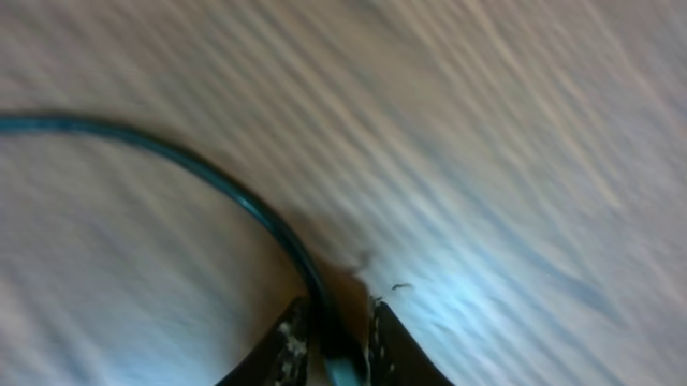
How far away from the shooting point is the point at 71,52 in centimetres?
8.9

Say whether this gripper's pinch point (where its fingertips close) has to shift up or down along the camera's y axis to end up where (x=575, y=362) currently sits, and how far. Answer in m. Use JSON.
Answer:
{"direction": "down", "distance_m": 0.019}

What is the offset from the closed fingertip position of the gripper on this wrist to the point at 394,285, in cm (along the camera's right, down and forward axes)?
(1.5, -0.7, 0.5)

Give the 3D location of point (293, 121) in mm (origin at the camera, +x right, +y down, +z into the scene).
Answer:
(-14, -20, 97)

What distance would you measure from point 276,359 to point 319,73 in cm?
7.3

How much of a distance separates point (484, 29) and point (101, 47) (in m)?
0.106

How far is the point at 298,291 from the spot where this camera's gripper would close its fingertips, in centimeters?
1.4

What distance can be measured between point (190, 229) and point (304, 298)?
0.117 feet

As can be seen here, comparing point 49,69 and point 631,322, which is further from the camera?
point 631,322

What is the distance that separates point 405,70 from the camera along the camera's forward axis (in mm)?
100

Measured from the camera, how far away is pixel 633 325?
4.33 inches

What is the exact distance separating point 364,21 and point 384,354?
86 mm

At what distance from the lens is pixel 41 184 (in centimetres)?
8.9

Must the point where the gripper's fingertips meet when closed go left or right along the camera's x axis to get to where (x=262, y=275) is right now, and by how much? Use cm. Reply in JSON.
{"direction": "left", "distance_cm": 2.2}

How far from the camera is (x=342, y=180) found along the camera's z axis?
98mm

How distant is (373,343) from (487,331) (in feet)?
0.126

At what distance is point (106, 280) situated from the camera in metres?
0.091

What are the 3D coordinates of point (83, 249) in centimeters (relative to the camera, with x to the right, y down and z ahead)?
(-6.8, 1.5, 9.0)

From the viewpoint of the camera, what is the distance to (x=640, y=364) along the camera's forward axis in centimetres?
11.0

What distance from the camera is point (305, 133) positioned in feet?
0.318

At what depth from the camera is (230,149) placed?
95 mm

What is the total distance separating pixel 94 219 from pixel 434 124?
3.77 inches

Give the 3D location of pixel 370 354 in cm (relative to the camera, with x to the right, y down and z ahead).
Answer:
(0.7, 4.3, 9.2)
